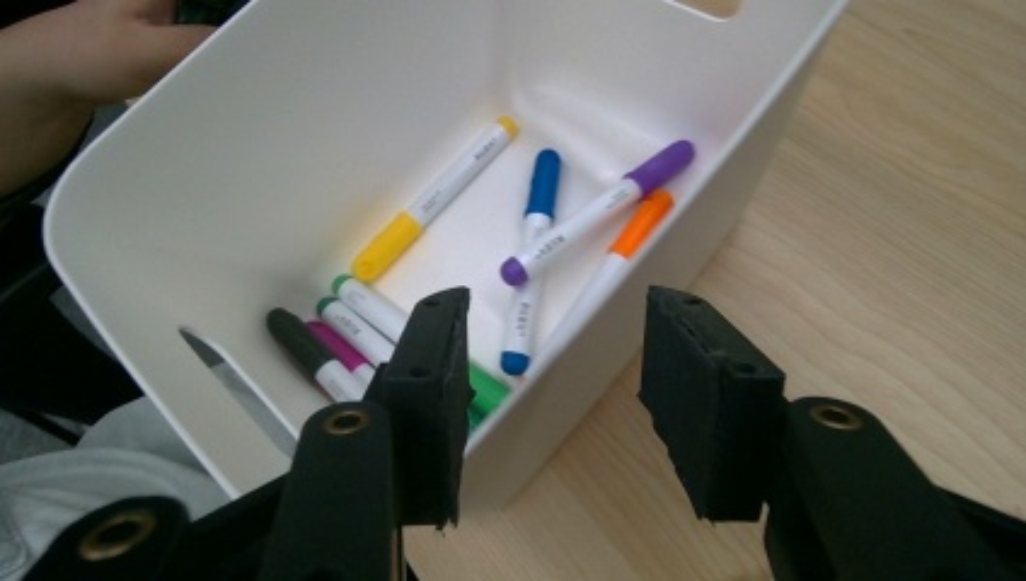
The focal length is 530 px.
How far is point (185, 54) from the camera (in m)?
0.286
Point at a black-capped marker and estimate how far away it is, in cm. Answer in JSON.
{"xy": [294, 335], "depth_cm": 27.3}
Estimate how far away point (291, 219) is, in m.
0.274
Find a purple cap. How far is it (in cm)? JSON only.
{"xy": [671, 160], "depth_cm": 29.5}
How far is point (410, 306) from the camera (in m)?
0.301
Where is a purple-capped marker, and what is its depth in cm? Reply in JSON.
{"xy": [642, 180], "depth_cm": 29.1}
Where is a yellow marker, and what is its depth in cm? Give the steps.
Position in the image: (407, 223)
Opposite edges: (356, 277), (512, 121)
Size in the image = √((512 - 356)² + (277 - 121)²) = 221 px
True size ≈ 13.5 cm
Depth = focal length · true size / size in the image = 530 · 13.5 / 221 = 32.4 cm
